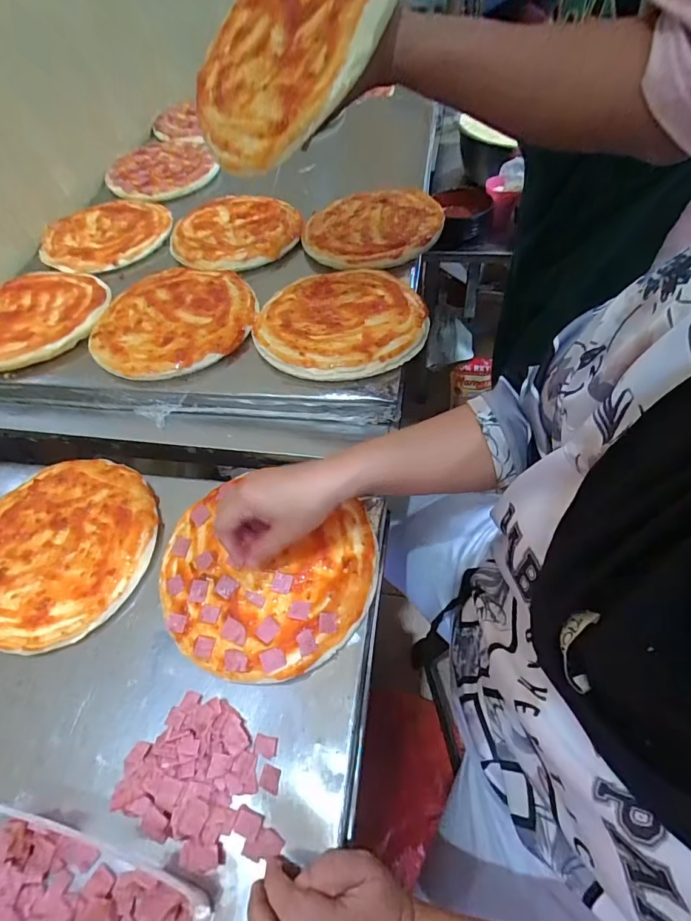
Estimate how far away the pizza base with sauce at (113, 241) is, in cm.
69.0
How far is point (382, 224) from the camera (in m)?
0.629
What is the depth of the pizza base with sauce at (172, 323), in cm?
54.0
